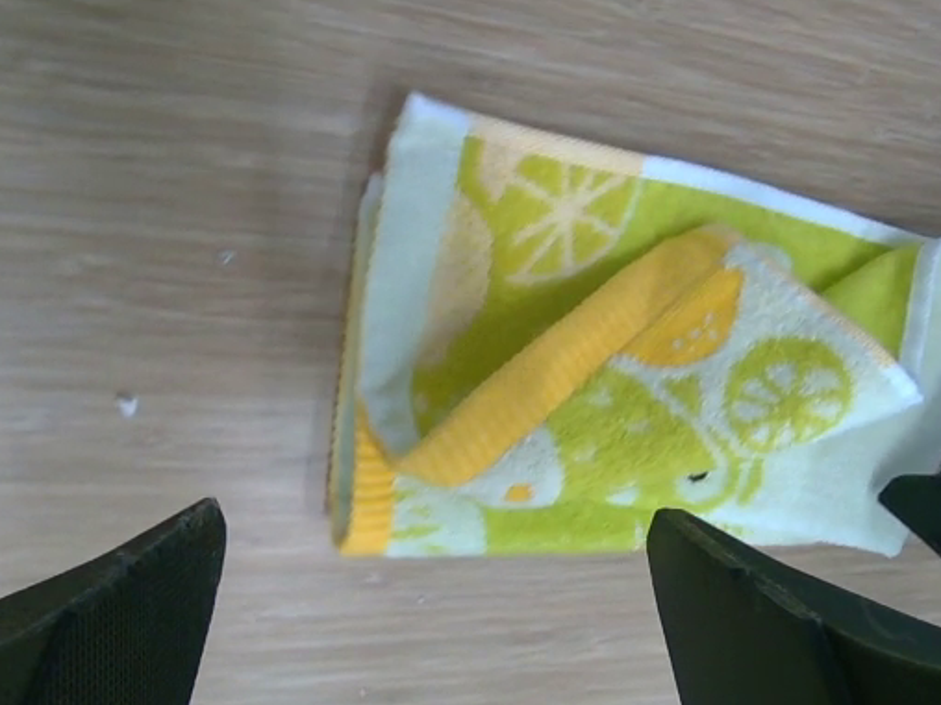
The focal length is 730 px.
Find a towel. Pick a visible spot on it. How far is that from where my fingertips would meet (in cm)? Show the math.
Where the fingertips would meet: at (442, 520), depth ≈ 14.9 cm
Towel: at (599, 335), depth ≈ 21.0 cm
Ahead = object depth − fingertip depth = 21.0 − 14.9 = 6.1 cm
Right of the fingertips ≈ 4.4 cm
Down from the fingertips ≈ -4.6 cm
Total distance = √(ahead² + right² + down²) = √(6.1² + 4.4² + (-4.6)²) = 8.8 cm
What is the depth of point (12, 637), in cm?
7.9
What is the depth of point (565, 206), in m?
0.216
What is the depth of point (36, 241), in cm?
19.0
